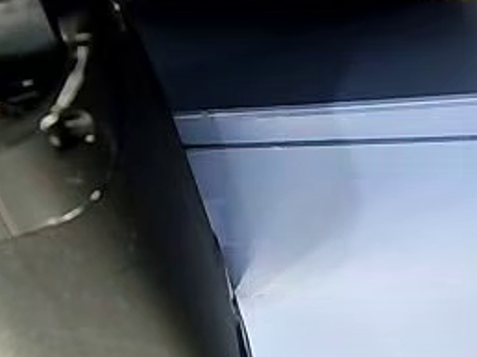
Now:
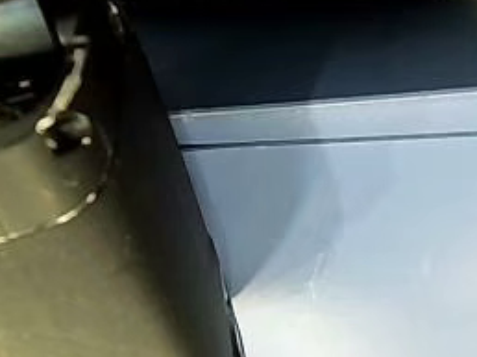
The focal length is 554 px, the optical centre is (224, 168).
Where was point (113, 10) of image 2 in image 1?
on the gripper
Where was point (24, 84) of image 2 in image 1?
on the gripper
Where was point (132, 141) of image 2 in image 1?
on the gripper
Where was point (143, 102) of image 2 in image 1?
on the gripper
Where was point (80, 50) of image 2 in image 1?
on the gripper
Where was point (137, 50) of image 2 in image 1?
on the gripper
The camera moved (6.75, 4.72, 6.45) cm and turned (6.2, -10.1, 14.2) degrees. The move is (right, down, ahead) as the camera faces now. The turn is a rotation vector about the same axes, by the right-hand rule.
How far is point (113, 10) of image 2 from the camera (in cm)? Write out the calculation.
In image 1: it moves with the camera, so can't triangulate
Estimated depth ≈ 6.4 cm
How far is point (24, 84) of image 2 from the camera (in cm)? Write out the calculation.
In image 1: it moves with the camera, so can't triangulate
Estimated depth ≈ 5.8 cm
